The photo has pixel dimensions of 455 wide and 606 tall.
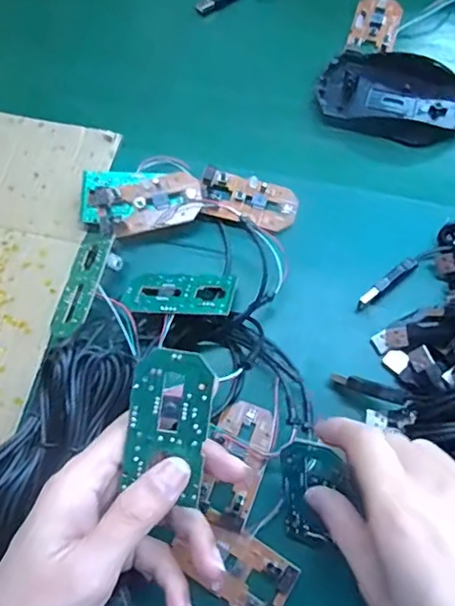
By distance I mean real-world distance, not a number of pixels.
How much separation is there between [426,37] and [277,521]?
1.238 ft

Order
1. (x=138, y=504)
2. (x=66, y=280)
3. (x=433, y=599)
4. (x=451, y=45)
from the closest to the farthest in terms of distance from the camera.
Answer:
(x=433, y=599), (x=138, y=504), (x=66, y=280), (x=451, y=45)

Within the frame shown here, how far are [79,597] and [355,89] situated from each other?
370 mm

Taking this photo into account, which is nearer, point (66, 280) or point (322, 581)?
point (322, 581)

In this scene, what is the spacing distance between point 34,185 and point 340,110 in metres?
0.229

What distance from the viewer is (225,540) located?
11.99 inches

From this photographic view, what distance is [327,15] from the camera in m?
0.452

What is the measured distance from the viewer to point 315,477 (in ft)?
0.907

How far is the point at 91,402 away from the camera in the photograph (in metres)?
0.299

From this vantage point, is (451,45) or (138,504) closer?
(138,504)

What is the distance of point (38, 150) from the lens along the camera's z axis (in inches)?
15.95

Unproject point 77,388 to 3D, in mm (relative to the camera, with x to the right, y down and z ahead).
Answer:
(-80, 46, 298)

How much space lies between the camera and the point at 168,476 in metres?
0.234

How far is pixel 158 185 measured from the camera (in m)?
0.365

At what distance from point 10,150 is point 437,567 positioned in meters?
0.376

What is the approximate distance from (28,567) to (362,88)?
14.66 inches

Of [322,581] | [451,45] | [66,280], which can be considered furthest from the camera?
[451,45]

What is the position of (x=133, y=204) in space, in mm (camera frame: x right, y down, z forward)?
(-62, -65, 368)

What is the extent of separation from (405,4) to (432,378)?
1.033 feet

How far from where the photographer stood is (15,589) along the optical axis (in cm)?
21.8

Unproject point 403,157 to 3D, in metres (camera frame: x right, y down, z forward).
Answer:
(0.130, -0.107, 0.398)

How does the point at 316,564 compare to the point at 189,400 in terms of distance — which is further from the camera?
the point at 316,564

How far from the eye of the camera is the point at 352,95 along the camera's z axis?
0.407 m
